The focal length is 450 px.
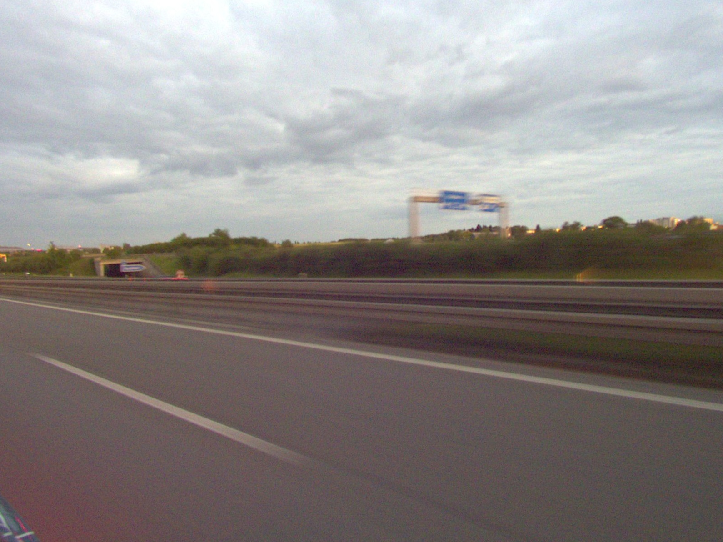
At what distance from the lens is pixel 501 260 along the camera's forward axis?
127 ft

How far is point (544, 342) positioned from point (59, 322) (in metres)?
15.4

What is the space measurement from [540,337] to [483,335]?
171cm

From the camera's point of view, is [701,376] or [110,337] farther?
[110,337]

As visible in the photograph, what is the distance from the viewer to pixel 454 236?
47.8m

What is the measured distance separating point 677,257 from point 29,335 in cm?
3574

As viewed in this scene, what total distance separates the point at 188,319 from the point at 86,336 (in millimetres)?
4284

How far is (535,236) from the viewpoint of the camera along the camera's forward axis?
40.4m

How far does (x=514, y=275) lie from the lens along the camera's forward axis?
127ft

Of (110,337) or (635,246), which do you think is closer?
(110,337)

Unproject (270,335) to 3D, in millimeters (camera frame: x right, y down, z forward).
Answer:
(-2208, 1520, 10901)

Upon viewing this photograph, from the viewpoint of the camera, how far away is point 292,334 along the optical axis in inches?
433

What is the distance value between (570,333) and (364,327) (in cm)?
596

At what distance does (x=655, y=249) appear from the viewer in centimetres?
3184

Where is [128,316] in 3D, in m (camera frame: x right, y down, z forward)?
(-9.00, 1.71, 17.28)

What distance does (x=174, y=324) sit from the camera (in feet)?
45.5

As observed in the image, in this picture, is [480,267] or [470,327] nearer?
[470,327]

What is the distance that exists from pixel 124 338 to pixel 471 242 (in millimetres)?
33449

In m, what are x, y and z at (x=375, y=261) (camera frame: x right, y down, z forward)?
(1.48, -0.95, 47.91)

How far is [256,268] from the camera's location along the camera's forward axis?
7133cm

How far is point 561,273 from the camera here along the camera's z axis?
3641 cm

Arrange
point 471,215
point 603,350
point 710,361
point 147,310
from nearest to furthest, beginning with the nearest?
point 710,361, point 603,350, point 147,310, point 471,215

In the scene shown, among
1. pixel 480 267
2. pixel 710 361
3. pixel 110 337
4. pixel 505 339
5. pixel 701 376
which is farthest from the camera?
pixel 480 267
